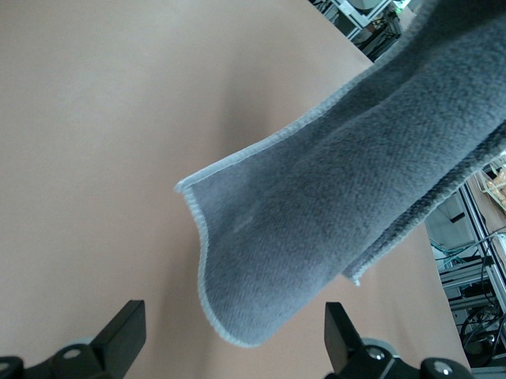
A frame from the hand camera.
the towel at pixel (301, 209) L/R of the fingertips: right
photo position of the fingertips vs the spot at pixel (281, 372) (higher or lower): higher
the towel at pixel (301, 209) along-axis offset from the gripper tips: 13 millimetres
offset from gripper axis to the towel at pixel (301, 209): right: 36 millimetres, then up: 52 millimetres
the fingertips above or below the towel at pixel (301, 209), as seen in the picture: below
